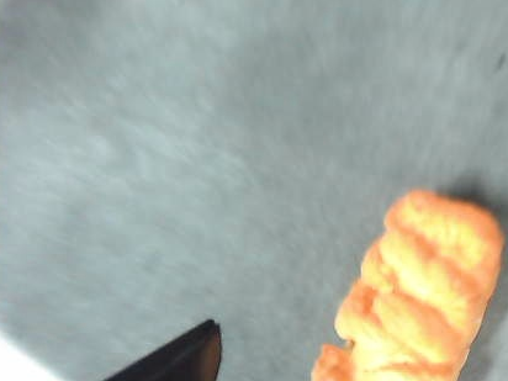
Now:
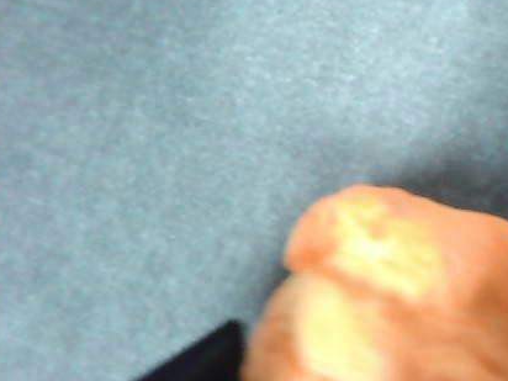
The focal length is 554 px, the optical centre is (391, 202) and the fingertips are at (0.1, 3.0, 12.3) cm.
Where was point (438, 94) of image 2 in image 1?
[472, 152]
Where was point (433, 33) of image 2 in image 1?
[472, 123]
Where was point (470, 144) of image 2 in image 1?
[485, 178]
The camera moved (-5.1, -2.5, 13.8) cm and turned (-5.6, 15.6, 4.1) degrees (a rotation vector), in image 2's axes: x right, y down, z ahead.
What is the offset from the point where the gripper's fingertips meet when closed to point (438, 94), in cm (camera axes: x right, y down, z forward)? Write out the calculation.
In image 1: (472, 152)
Lens distortion: small
With the camera's turn undone = (472, 152) rotated by (5.6, -15.6, -4.1) degrees = (314, 96)
Disparity in x = 314 - 438 = -124 px
Pixels from centre = 314 - 391 = -77 px
Depth = (focal length * move right - pixels from centre * move ahead) / disparity = (554 * (-5.1) - (-77) * 13.8) / (-124) = (-2825.4 - (-1062.6)) / (-124) = -1762.8 / (-124) = 14.2 cm
Right of the camera = (x - centre x) * depth / focal length = (438 - 391) * 14.2 / 554 = 1.2 cm
Down from the camera = (y - centre y) * depth / focal length = (94 - 202) * 14.2 / 554 = -2.8 cm
From the fingertips = (right, down, depth) - fingertips = (1.2, -2.8, 14.2) - (0.1, 3.0, 12.3) = (1.1, -5.8, 1.9) cm
Would closing now pinch that exact spot? no
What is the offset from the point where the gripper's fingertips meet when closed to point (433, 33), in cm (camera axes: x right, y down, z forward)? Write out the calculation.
In image 1: (472, 123)
Lens distortion: small
With the camera's turn undone = (472, 123) rotated by (5.6, -15.6, -4.1) degrees = (312, 66)
Disparity in x = 312 - 433 = -121 px
Pixels from centre = 312 - 391 = -79 px
Depth = (focal length * move right - pixels from centre * move ahead) / disparity = (554 * (-5.1) - (-79) * 13.8) / (-121) = (-2825.4 - (-1090.2)) / (-121) = -1735.2 / (-121) = 14.3 cm
Right of the camera = (x - centre x) * depth / focal length = (433 - 391) * 14.3 / 554 = 1.1 cm
Down from the camera = (y - centre y) * depth / focal length = (33 - 202) * 14.3 / 554 = -4.4 cm
From the fingertips = (right, down, depth) - fingertips = (1.1, -4.4, 14.3) - (0.1, 3.0, 12.3) = (1.0, -7.4, 2.0) cm
Would closing now pinch that exact spot? no
